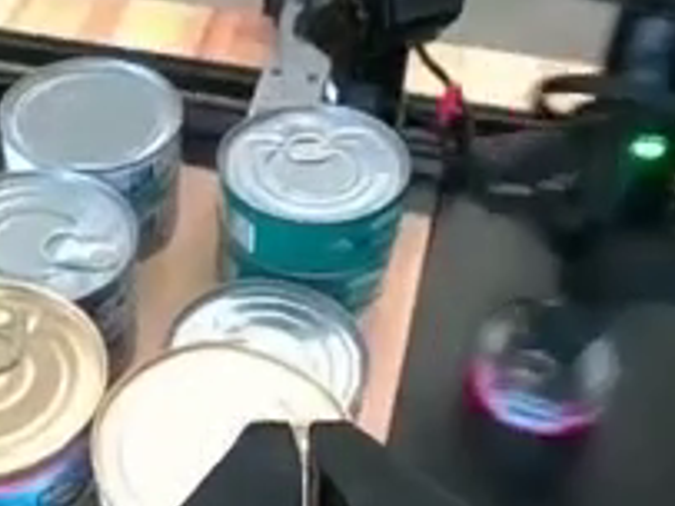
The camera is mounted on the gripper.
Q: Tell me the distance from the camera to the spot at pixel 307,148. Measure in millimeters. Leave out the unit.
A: 502
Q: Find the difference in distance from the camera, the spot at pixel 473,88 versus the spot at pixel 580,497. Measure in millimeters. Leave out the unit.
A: 257
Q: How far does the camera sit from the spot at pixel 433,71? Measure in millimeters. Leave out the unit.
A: 824
